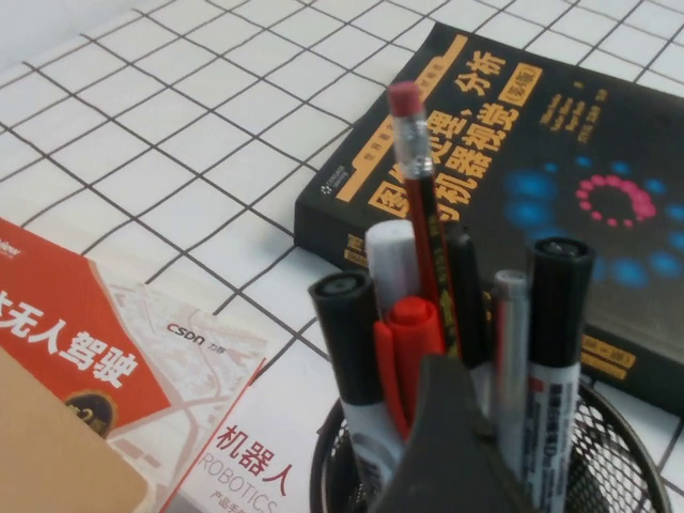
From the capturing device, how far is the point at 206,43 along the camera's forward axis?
468 millimetres

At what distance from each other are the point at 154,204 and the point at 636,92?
285mm

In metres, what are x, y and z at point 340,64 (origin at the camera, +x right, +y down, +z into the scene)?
(-0.002, -0.138, 0.453)

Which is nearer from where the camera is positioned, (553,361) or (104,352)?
(553,361)

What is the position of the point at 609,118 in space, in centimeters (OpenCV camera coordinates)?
(14.9, -8.1, 36.7)

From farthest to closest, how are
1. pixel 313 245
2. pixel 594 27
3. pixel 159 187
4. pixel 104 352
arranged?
pixel 594 27
pixel 159 187
pixel 313 245
pixel 104 352

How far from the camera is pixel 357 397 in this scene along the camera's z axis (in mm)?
156

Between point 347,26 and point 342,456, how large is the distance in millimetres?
385

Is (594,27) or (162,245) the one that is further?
(594,27)

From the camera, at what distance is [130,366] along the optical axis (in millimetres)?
271

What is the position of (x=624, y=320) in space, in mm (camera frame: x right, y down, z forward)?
(118, 24, 276)

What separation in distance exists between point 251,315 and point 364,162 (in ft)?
0.32

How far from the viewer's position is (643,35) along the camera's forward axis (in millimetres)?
489

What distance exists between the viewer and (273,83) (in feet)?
1.43

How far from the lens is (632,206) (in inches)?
12.61

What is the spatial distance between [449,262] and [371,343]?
26 millimetres

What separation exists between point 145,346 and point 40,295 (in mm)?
59

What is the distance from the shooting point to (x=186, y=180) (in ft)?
1.23

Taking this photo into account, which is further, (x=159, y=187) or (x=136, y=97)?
(x=136, y=97)

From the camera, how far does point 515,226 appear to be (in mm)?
311

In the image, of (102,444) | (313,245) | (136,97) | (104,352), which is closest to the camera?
(102,444)

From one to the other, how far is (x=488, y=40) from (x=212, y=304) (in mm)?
243

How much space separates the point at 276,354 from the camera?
29.6 cm
